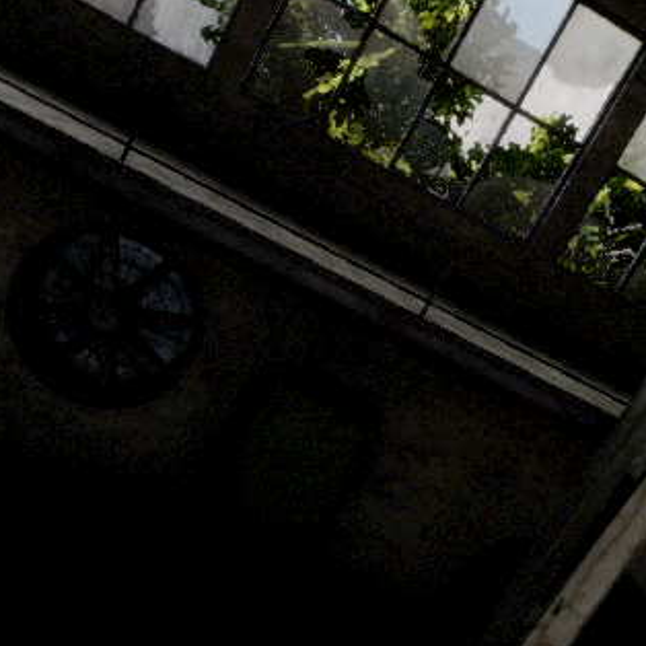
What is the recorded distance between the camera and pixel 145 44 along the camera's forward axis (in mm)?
6828

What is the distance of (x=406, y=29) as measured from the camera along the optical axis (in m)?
14.9

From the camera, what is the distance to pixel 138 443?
8.01 m

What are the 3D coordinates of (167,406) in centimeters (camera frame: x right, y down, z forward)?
(-187, 98, 791)

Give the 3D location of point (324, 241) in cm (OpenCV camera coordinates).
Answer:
(0, -85, 672)

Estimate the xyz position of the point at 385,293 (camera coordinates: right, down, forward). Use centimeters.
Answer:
(51, -26, 543)

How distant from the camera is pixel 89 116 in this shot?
257 inches

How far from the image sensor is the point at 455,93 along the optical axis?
12433 mm

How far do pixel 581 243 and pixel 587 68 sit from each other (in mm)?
66890

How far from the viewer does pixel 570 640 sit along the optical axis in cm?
551

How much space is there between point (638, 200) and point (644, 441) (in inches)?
678

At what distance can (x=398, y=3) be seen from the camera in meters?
14.5

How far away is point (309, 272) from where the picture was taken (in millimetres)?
5163

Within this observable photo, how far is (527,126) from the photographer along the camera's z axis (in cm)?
7746
